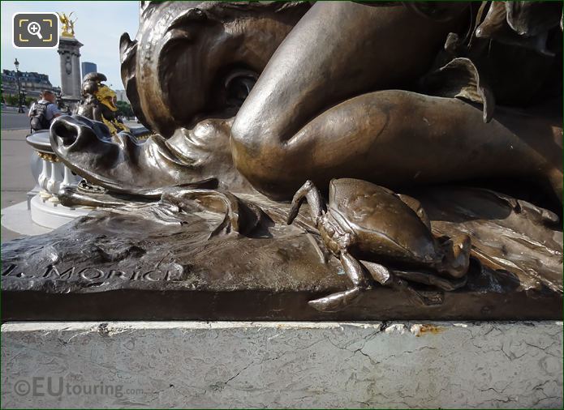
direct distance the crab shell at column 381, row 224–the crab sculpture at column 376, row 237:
21 millimetres
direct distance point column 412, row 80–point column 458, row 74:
111 millimetres
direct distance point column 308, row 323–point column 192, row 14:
677 millimetres
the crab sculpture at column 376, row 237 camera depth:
798 millimetres
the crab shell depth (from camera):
805 millimetres
